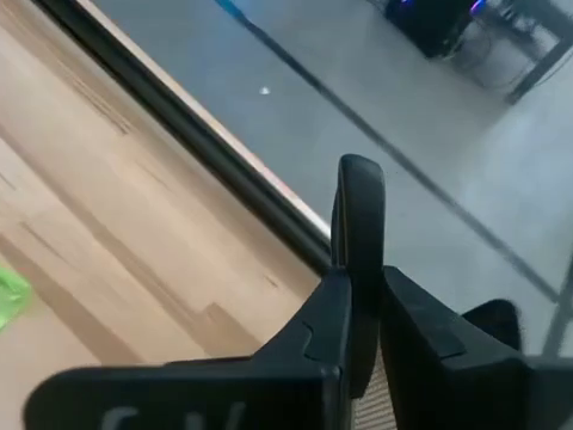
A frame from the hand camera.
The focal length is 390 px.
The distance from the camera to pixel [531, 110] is 249.8 cm.
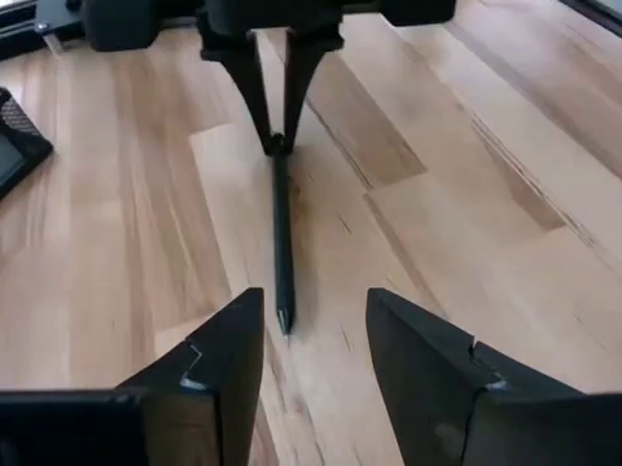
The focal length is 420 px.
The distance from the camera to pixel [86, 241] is 25.3 cm.
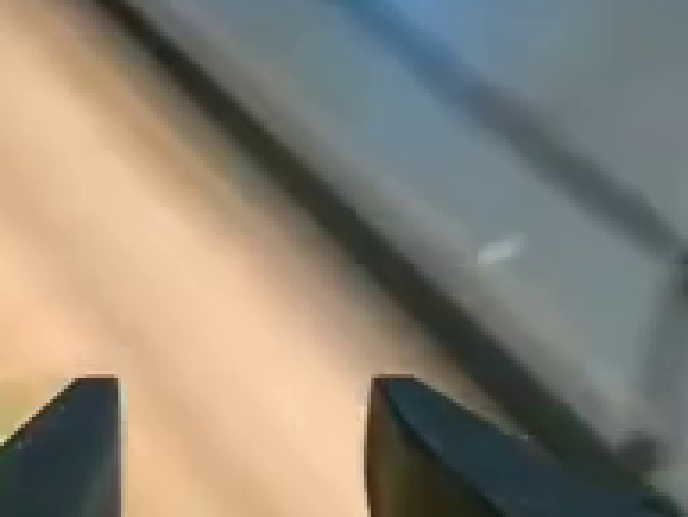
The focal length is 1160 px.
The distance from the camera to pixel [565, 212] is 193.8 cm.
